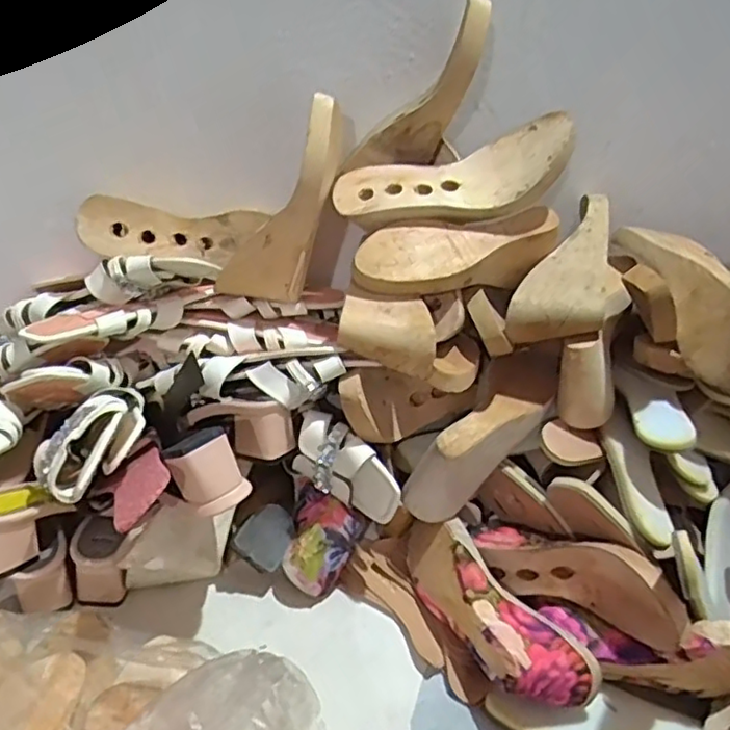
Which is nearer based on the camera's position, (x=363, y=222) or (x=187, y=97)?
(x=363, y=222)

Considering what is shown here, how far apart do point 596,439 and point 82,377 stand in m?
0.527

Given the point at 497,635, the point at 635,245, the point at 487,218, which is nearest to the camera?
the point at 497,635

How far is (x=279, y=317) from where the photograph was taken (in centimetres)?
73.5

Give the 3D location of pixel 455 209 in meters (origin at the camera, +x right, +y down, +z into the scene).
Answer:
(0.089, -0.152, 0.653)

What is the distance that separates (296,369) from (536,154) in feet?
1.024

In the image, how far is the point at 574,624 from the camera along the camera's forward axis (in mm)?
646

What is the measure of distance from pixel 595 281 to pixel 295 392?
321mm

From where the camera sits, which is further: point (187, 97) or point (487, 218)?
point (187, 97)

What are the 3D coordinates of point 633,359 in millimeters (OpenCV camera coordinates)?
(289, -6, 717)

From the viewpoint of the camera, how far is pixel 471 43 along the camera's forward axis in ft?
2.033

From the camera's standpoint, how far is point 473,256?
2.117 ft

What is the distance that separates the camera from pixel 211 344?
28.12 inches

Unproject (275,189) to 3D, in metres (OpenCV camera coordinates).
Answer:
(-0.102, -0.199, 0.758)

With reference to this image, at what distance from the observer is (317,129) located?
0.611m

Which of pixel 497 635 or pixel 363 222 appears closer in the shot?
pixel 497 635

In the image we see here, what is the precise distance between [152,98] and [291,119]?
0.161 meters

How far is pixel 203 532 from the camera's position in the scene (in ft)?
2.080

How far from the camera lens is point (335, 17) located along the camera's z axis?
2.190 ft

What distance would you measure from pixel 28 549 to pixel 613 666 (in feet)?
1.809

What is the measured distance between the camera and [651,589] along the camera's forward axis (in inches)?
22.82

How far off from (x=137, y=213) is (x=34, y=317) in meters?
0.155

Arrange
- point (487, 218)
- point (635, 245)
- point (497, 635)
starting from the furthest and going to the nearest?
point (635, 245), point (487, 218), point (497, 635)
